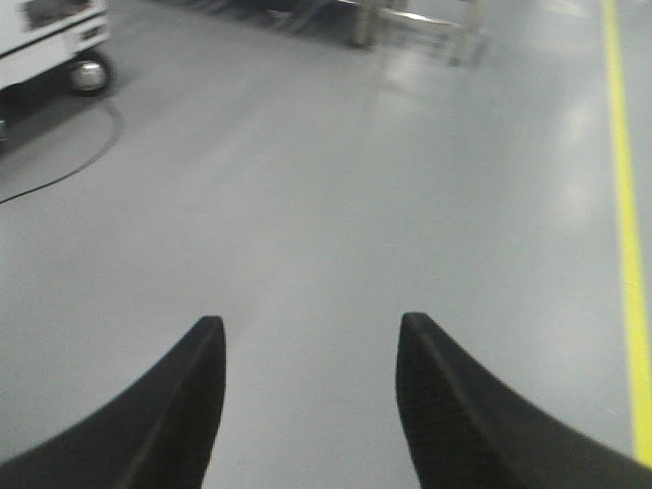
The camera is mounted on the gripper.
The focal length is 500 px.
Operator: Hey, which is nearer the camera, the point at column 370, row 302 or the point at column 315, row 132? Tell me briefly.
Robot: The point at column 370, row 302 is the nearer one.
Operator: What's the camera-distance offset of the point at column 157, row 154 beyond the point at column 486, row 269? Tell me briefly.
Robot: About 31 cm further away.
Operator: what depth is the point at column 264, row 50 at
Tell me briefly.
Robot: The point at column 264, row 50 sits about 268 cm away.
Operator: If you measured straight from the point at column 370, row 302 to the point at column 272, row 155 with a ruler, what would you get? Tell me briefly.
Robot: Close to 77 cm.
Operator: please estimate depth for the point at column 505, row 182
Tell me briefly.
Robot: I'd estimate 194 cm.
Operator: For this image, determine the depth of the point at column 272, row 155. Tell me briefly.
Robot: Looks like 194 cm.
